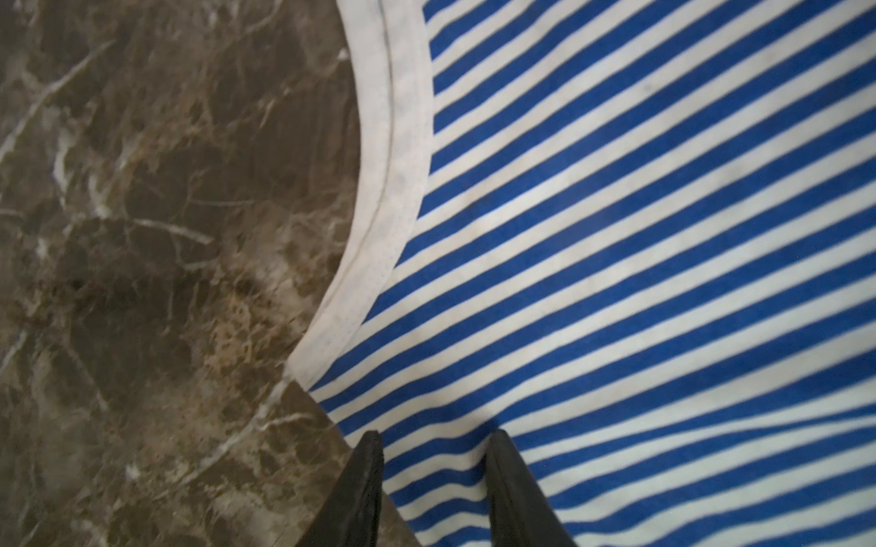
### Along the viewing direction, how far away is the white-trimmed armhole at (389, 142)? No need to be exact. Don't use digits.
Ten centimetres.

### pointing at the white-trimmed armhole at (389, 142): required horizontal and vertical move
No need to be exact. Don't use digits.
Left: one centimetre and up: eight centimetres.

